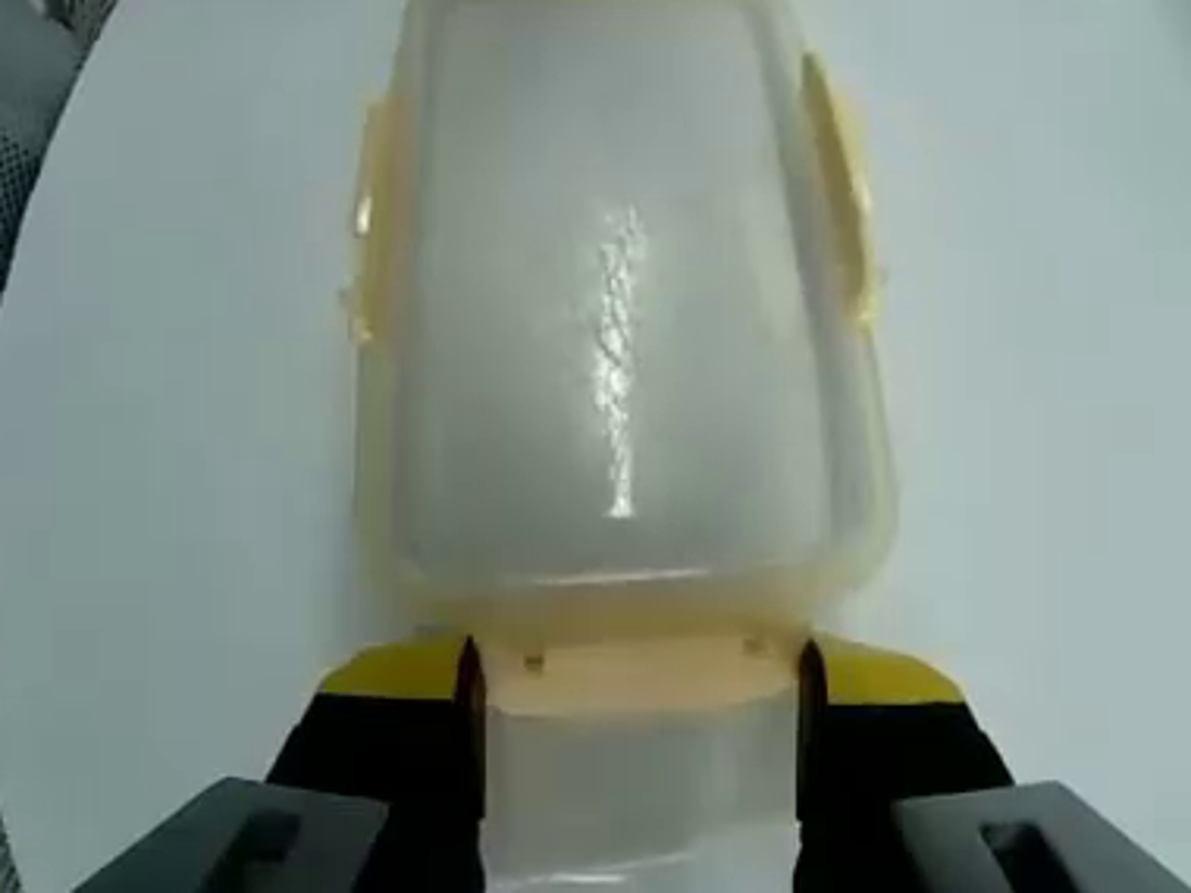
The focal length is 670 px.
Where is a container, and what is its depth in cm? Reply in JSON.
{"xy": [625, 427], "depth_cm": 13.5}
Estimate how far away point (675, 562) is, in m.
0.13
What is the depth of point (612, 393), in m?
0.14
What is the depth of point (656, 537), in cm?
12.9
